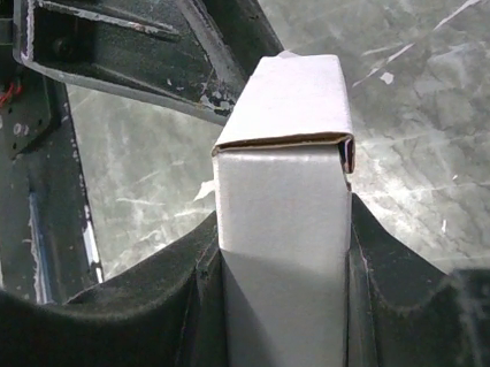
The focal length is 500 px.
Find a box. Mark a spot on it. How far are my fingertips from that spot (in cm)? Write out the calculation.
Where the fingertips would meet: pixel (295, 203), depth ≈ 14.9 cm
Box: pixel (283, 148), depth ≈ 8.9 cm
Ahead = object depth - fingertip depth = 8.9 - 14.9 = -6.0 cm
Right of the fingertips ≈ 0.0 cm
Down from the fingertips ≈ -1.7 cm
Straight-line distance = √(ahead² + right² + down²) = √((-6.0)² + 0.0² + (-1.7)²) = 6.2 cm
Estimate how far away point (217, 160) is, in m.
0.089
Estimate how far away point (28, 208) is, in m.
0.428
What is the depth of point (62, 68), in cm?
16.9
